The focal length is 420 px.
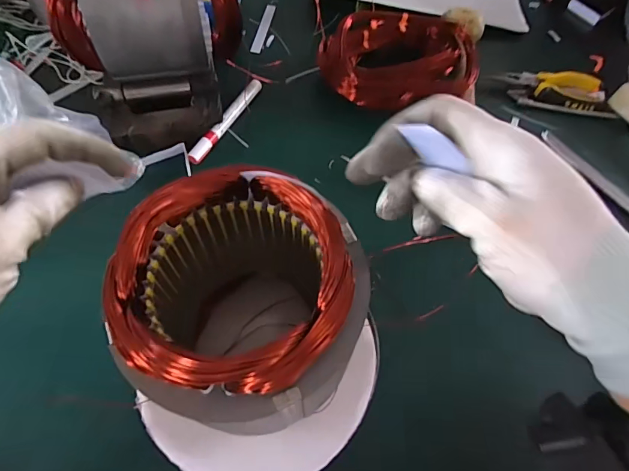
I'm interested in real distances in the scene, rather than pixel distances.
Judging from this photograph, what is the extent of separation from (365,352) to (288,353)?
0.169 m

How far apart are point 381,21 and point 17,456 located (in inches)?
26.23

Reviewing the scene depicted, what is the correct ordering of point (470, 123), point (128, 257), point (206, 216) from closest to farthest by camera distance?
point (470, 123) → point (128, 257) → point (206, 216)

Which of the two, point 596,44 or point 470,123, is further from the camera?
point 596,44

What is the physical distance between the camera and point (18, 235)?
0.638ft

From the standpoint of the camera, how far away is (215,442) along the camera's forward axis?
339mm

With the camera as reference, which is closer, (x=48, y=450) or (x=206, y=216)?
(x=206, y=216)

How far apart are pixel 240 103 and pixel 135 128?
0.127m

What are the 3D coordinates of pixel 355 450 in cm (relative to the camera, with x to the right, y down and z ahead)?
(5.1, 27.2, 52.9)

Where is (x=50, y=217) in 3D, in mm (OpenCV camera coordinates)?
(-136, -9, 216)

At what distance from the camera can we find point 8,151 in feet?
0.635

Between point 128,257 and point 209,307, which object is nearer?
point 128,257

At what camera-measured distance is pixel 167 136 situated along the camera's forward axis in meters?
0.476

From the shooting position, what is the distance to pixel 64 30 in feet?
1.297

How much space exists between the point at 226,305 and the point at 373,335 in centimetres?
13.4

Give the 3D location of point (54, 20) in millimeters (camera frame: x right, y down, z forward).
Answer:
(-240, -199, 389)

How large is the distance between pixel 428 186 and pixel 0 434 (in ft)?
1.644

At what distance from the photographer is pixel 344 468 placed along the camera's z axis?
528mm

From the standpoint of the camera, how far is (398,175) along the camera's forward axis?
241 millimetres

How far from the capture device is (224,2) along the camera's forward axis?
40.8 cm

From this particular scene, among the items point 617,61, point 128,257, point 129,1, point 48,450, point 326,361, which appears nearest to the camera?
point 128,257

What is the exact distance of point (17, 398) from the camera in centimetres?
45.1

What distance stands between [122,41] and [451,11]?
441 millimetres
